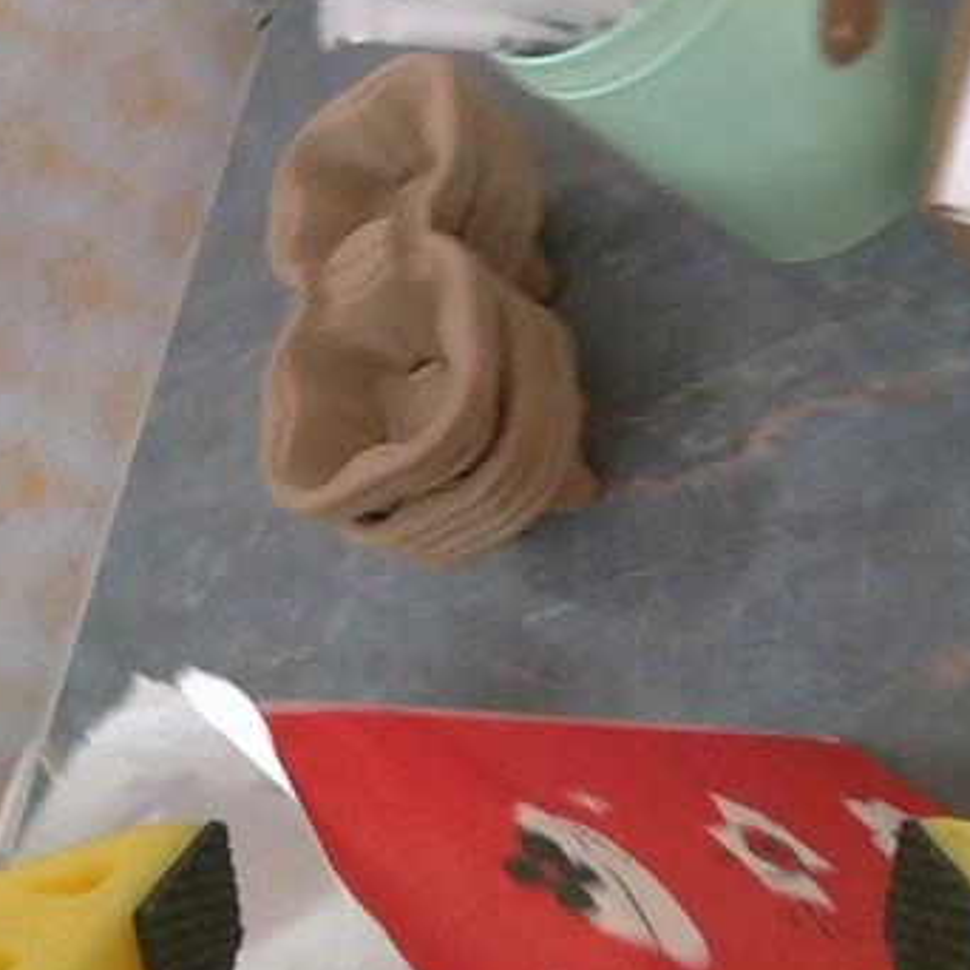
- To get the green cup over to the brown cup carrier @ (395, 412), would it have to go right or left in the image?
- left
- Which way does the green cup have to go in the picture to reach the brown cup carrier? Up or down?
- down
